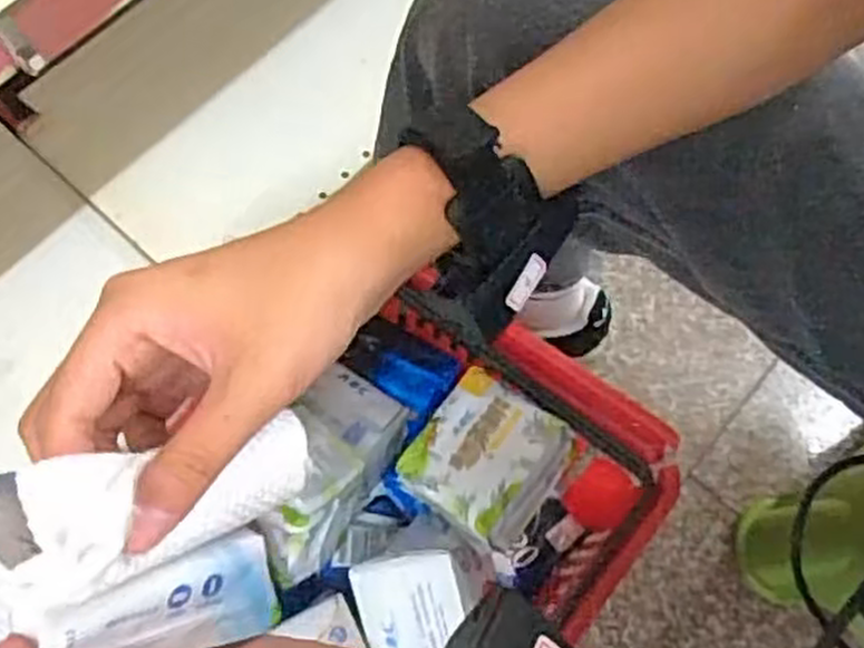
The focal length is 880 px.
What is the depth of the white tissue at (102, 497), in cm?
28.3
